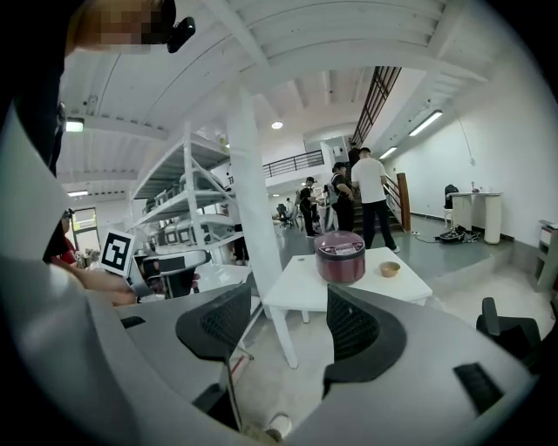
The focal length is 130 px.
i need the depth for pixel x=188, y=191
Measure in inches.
30.0
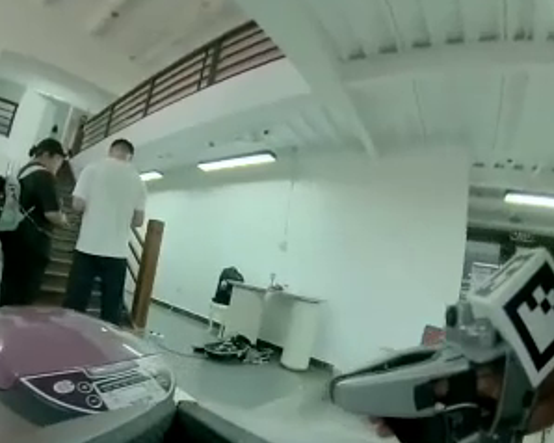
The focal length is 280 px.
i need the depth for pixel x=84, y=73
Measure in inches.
214.7
